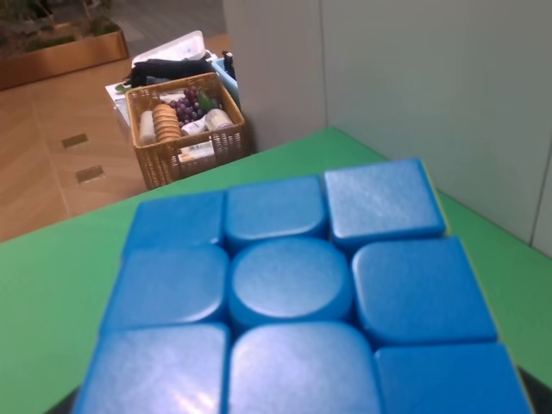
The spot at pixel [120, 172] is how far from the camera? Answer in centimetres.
206.5

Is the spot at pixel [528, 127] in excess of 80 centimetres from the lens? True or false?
false

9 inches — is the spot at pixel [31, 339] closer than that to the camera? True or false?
false

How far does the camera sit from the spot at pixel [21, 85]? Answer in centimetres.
280.3

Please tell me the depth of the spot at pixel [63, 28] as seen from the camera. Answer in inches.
124.1

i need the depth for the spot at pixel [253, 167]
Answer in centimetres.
72.6

